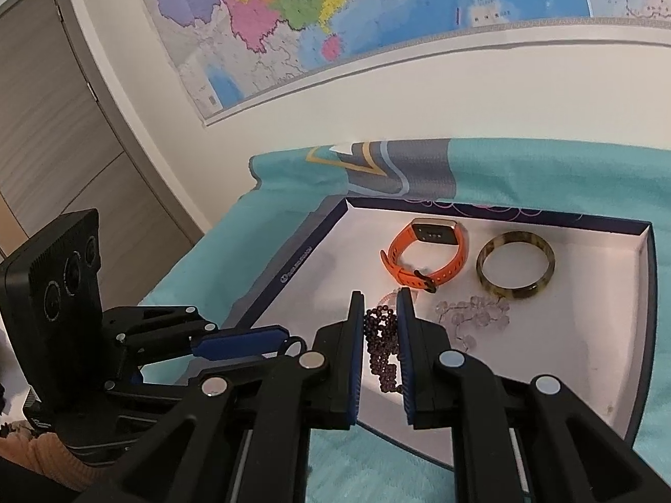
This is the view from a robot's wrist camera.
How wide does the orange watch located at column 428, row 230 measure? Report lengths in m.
Approx. 0.068 m.
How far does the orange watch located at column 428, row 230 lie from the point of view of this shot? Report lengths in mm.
Approx. 268 mm.
